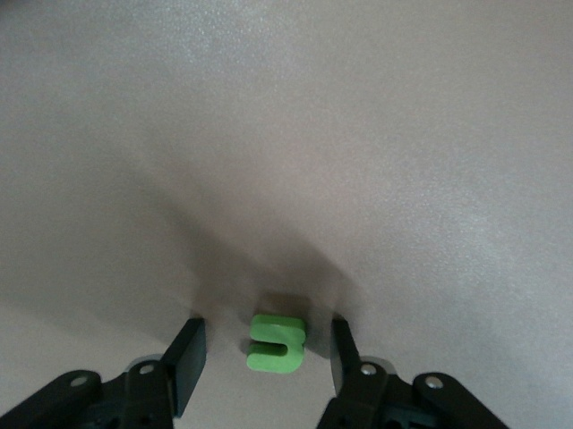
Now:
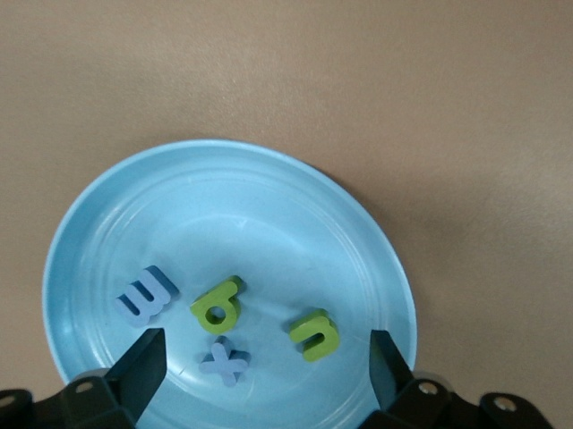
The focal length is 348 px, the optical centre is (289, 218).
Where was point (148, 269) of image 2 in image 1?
out of view
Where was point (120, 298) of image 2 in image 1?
out of view
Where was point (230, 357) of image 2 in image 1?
out of view
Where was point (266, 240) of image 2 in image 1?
out of view
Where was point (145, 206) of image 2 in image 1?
out of view
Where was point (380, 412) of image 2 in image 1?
on the gripper
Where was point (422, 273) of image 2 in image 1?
out of view
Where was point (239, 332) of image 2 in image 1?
out of view
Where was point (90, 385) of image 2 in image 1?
on the gripper
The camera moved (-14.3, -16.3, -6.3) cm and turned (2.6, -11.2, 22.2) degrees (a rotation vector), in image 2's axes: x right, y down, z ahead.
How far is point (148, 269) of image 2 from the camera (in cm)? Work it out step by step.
Same point in image 1: out of view, so can't triangulate
Depth by eye ≈ 19.6 cm
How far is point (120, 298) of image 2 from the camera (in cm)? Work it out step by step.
Same point in image 1: out of view, so can't triangulate
Depth by eye ≈ 20.2 cm
